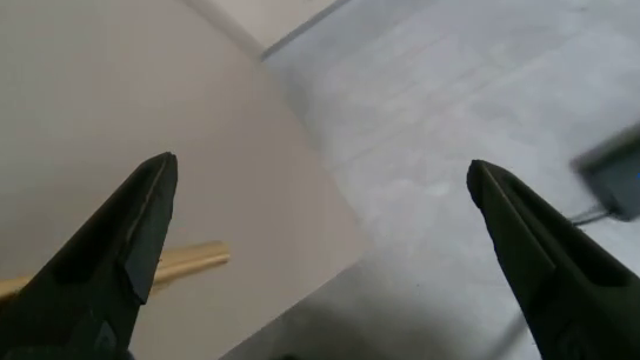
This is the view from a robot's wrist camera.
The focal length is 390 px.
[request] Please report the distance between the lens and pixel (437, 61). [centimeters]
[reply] 71.0 cm
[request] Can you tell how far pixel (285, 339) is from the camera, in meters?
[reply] 0.757 m
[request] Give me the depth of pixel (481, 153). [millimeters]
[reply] 679 mm
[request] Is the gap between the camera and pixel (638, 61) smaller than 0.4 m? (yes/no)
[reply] no
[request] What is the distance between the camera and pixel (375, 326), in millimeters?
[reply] 706 mm
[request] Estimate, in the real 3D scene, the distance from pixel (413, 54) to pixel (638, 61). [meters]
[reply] 0.336 m
